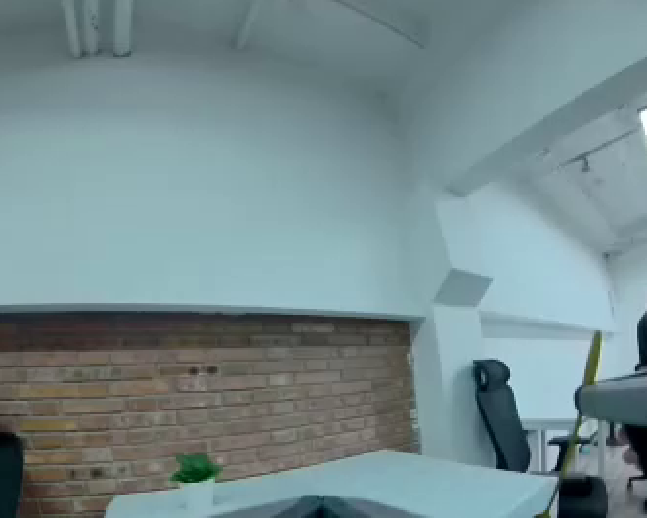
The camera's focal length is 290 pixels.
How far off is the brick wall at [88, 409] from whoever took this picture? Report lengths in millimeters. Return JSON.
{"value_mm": 771}

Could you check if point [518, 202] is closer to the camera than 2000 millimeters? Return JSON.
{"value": false}

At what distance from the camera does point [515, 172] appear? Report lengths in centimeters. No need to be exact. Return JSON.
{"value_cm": 322}

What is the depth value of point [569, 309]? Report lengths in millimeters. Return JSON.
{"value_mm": 2773}

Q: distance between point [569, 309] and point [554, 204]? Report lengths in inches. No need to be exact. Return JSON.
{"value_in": 68}

